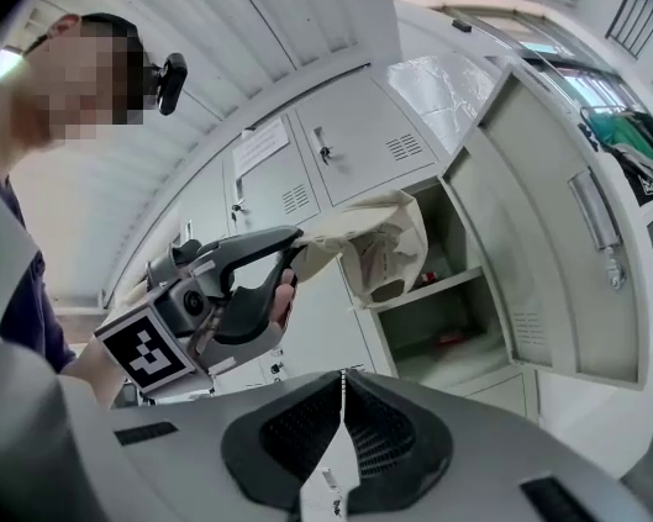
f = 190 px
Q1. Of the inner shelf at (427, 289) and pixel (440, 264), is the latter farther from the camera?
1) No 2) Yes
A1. 2)

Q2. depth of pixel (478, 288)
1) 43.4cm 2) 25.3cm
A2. 1)

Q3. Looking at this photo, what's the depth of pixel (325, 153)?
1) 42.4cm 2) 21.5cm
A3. 1)

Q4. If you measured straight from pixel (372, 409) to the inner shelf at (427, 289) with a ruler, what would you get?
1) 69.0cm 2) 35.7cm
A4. 2)

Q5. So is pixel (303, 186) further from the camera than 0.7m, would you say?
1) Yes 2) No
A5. 2)

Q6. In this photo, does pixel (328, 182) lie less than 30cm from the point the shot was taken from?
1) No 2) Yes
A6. 1)

